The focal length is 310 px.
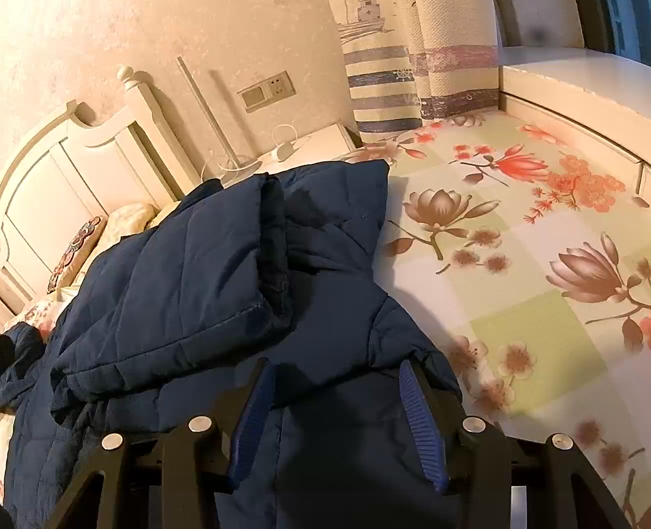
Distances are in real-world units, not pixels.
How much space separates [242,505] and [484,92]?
0.435 metres

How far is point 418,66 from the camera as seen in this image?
30.5 cm

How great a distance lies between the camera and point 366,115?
0.689 m

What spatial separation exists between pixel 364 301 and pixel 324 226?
7.1 cm

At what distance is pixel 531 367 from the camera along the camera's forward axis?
0.113 m

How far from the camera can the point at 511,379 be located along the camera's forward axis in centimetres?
11.3

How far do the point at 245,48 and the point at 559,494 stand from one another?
1.108 m

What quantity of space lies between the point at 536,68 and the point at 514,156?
6.16 inches

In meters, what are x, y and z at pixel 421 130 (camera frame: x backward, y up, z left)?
(-0.329, 0.161, -0.111)

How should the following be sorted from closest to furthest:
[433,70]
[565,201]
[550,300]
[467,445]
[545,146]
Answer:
[467,445] → [550,300] → [565,201] → [545,146] → [433,70]

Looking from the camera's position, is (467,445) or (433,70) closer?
(467,445)

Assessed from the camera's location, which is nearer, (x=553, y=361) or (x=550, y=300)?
(x=553, y=361)

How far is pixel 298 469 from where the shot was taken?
98 mm

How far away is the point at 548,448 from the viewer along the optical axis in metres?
0.055

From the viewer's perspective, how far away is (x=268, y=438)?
0.366 feet

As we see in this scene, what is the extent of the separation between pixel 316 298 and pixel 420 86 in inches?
12.81

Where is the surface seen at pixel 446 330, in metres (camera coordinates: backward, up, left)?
(-0.146, -0.033, -0.062)

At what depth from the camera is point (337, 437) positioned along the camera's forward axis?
0.336ft

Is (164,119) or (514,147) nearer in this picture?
(514,147)

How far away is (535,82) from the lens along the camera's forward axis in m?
0.232

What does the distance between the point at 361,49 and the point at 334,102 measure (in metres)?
0.363

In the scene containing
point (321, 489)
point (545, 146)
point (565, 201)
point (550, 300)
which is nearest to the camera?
point (321, 489)

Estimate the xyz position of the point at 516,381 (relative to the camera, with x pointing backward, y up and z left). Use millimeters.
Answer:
(-112, -51, -86)
